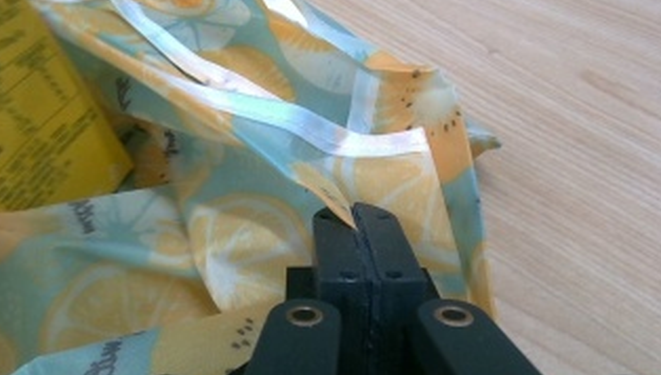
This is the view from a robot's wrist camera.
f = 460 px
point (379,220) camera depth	100 mm.
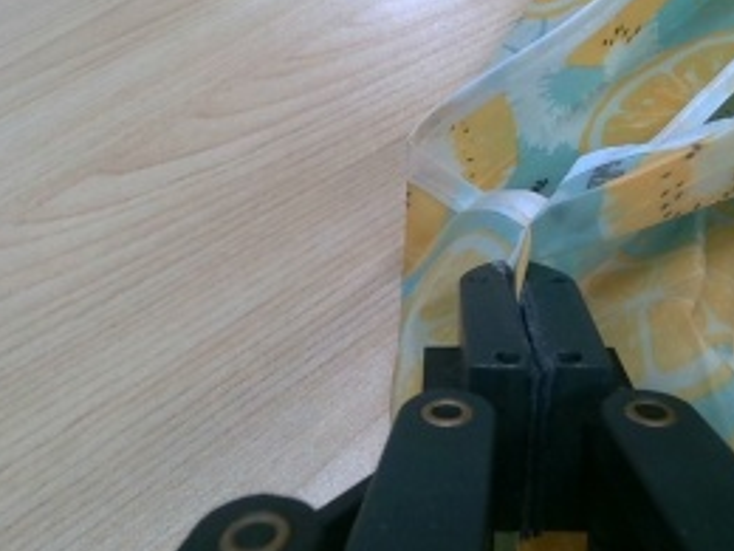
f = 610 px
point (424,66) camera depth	179 mm.
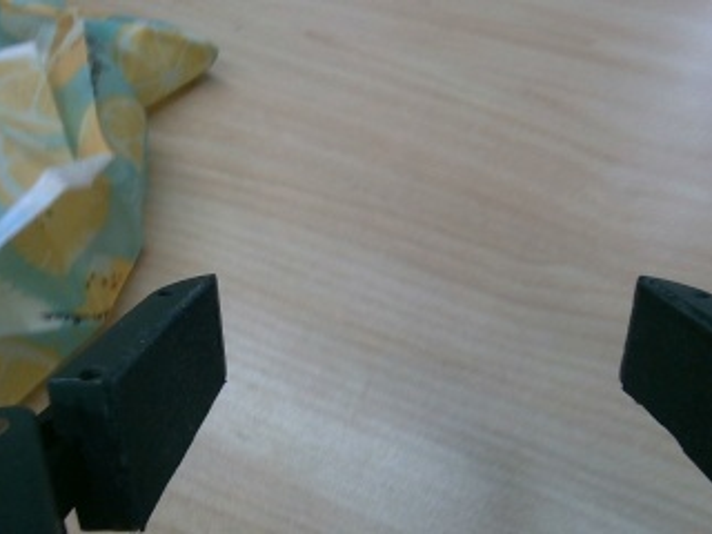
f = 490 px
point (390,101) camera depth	221 mm.
